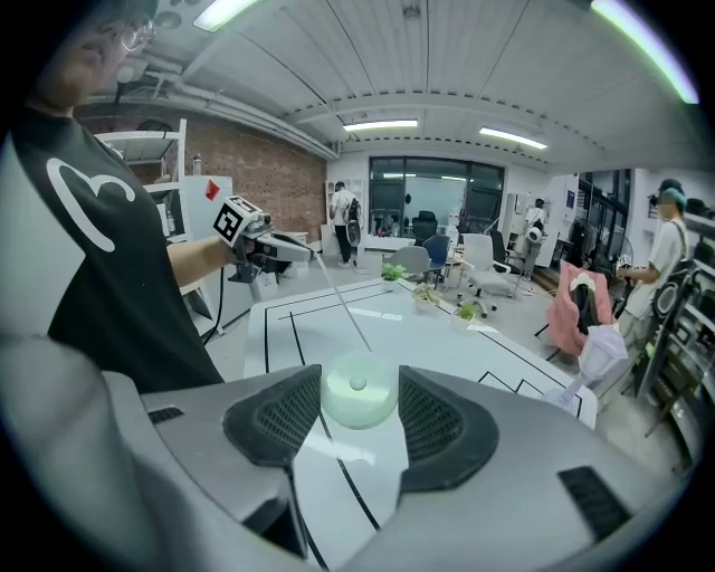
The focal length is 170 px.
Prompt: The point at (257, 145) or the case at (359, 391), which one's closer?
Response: The case at (359, 391).

